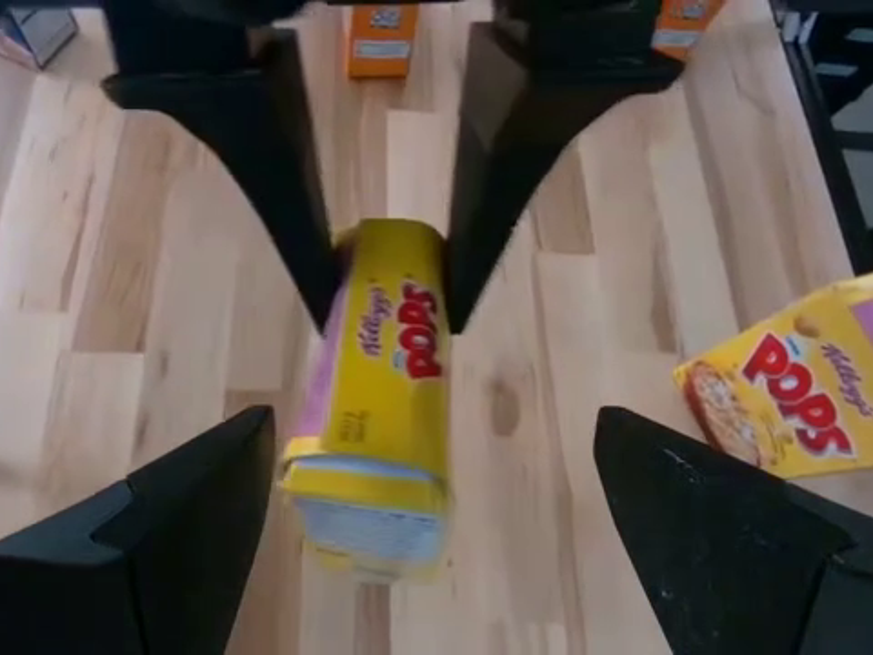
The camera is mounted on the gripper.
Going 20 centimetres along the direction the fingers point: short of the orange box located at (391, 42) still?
yes
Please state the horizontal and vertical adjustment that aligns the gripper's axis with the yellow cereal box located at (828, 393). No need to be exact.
right 18 centimetres, then down 6 centimetres
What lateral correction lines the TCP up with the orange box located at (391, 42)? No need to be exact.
left 1 centimetre
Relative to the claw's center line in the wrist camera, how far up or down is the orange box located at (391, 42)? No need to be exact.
up 10 centimetres
